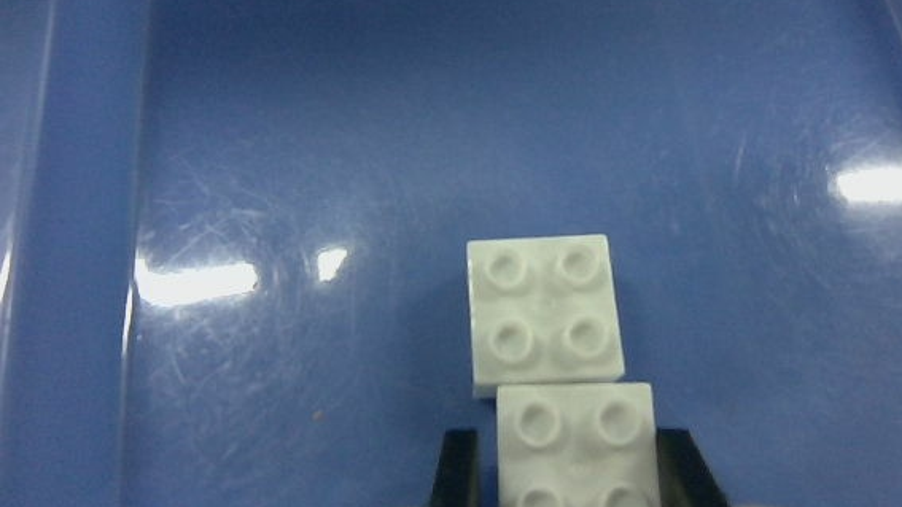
Give the distance from the end effector fingertips to the white block at 578,461. Use centimeters.
1.4

